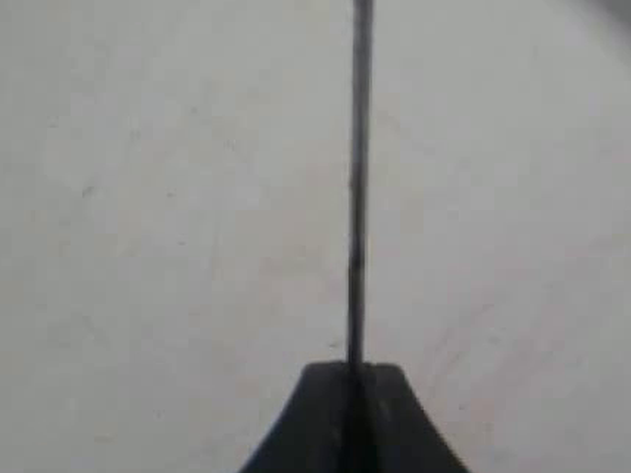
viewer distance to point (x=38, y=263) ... 206 mm.
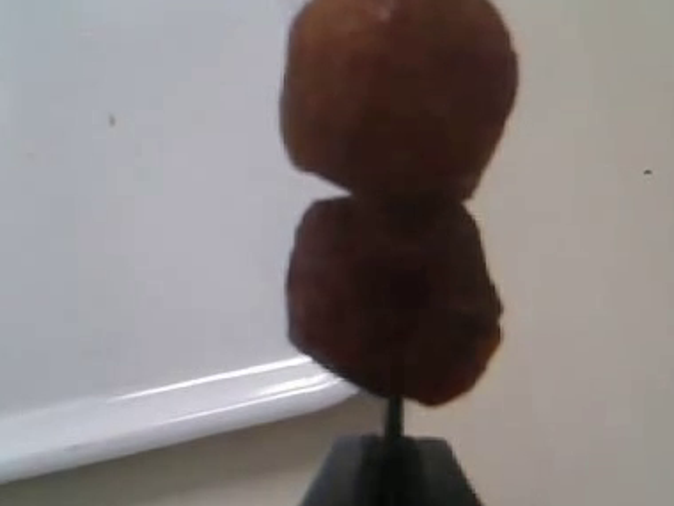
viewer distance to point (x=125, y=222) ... 268 mm.
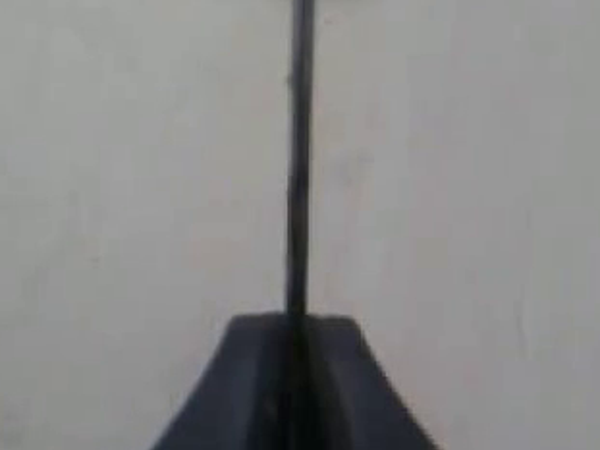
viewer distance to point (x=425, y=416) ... 233 mm.
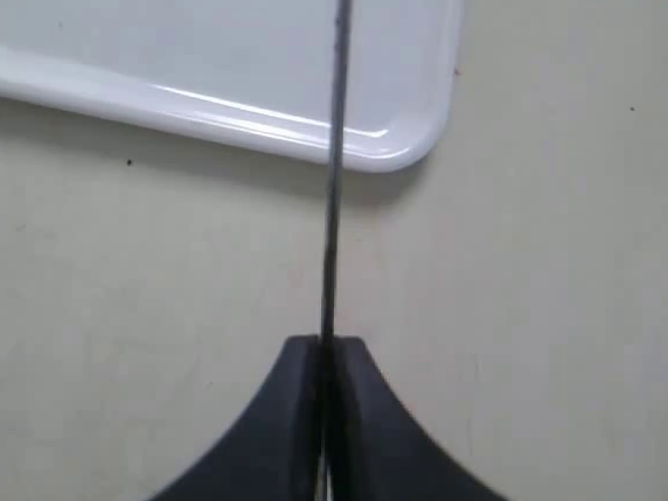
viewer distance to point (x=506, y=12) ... 251 mm.
